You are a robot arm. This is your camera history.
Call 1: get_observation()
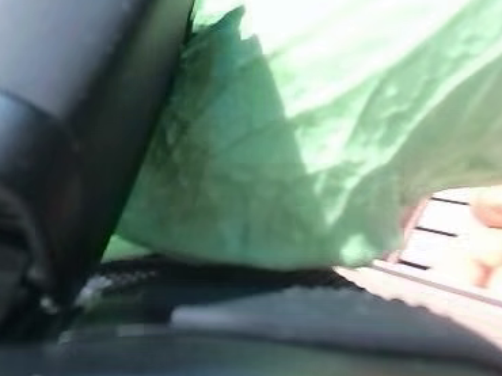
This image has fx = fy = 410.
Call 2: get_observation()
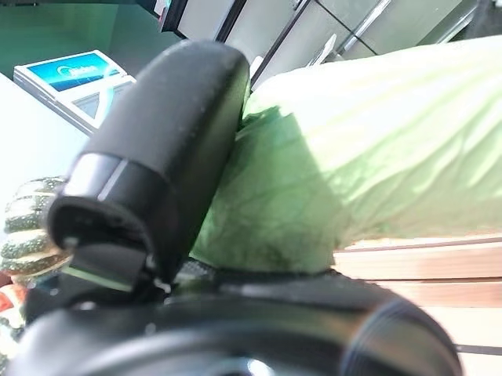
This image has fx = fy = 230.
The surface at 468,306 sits 36.4 centimeters from the camera.
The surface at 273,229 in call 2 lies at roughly 8.7 centimeters from the camera.
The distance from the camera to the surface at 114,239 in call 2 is 5.6 centimeters.
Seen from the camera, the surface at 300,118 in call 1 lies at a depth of 9.2 centimeters.
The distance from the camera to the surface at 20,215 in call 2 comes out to 38.2 centimeters.
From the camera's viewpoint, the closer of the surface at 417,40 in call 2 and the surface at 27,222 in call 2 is the surface at 27,222 in call 2.
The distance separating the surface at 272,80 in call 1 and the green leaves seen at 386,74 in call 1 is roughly 2.4 centimeters.
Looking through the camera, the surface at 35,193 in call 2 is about 39.8 centimeters away.
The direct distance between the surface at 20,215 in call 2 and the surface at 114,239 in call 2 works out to 44.8 centimeters.
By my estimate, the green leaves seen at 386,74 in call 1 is 9.3 centimeters from the camera.
